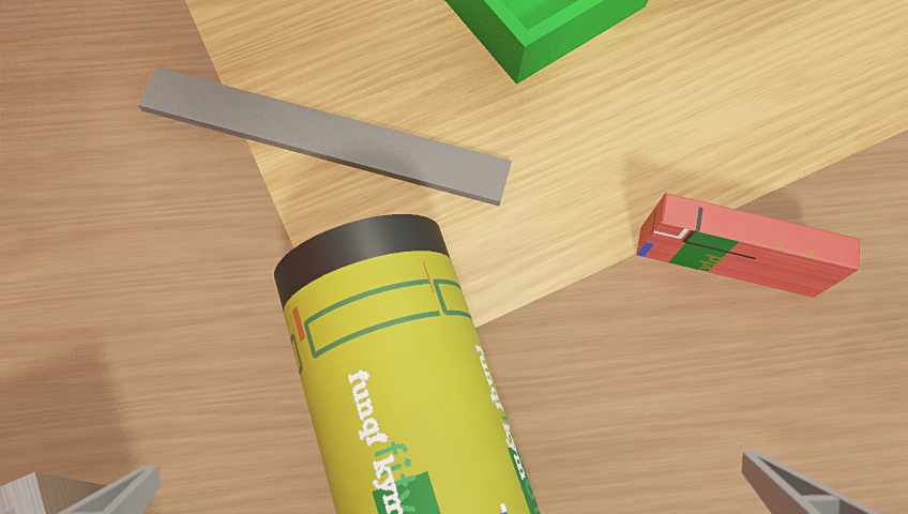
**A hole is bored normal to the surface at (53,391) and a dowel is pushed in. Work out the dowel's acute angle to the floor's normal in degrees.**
0°.

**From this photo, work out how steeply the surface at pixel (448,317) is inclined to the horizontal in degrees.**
41°.

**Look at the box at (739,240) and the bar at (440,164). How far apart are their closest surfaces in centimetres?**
6.4 cm.

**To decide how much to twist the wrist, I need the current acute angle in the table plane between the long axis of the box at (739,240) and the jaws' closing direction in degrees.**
15°.

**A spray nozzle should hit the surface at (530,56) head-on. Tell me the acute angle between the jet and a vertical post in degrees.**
90°.

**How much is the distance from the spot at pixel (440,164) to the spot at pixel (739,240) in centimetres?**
13.1 cm.

